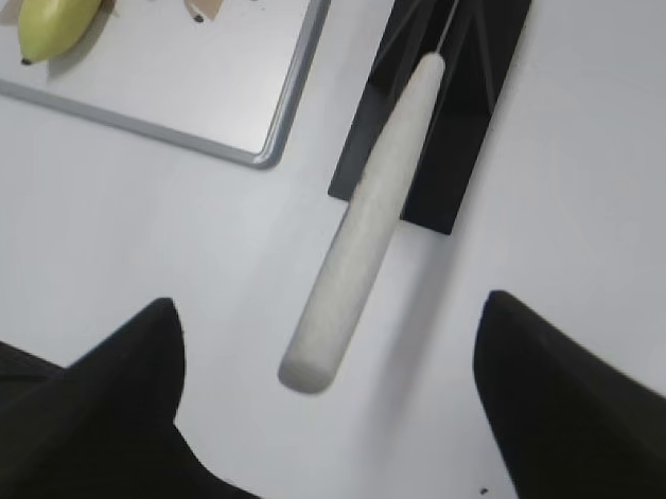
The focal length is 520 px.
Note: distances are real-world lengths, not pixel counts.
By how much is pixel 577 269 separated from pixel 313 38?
0.21m

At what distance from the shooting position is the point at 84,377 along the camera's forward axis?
0.279 feet

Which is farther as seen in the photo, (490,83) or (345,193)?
(345,193)

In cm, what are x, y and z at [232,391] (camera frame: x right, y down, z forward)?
(-6.1, 8.6, 32.1)

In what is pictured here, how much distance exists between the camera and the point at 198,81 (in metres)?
0.33

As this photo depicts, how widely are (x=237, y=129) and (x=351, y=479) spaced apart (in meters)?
0.22

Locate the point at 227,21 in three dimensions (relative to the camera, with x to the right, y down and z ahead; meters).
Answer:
(-0.066, -0.144, 0.324)

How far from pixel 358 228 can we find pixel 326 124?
6.53 inches

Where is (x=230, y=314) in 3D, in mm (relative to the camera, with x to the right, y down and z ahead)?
(-63, 40, 323)

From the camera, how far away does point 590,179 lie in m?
0.30

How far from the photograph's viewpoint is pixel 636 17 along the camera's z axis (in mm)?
302

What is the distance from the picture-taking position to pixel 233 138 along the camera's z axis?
0.32 meters

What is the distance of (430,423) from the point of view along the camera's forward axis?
30.7 centimetres

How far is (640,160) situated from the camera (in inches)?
11.81

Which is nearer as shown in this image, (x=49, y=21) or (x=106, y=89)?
(x=49, y=21)

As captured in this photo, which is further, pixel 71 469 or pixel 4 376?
pixel 4 376

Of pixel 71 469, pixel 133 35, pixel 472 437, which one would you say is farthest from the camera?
pixel 133 35

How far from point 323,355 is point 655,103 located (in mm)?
259

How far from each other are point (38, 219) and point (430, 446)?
0.28 meters

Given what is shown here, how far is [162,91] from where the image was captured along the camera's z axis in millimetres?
328

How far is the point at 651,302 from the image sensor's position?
0.30 meters

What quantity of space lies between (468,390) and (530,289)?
0.226ft

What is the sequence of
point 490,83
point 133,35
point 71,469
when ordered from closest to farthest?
1. point 71,469
2. point 490,83
3. point 133,35
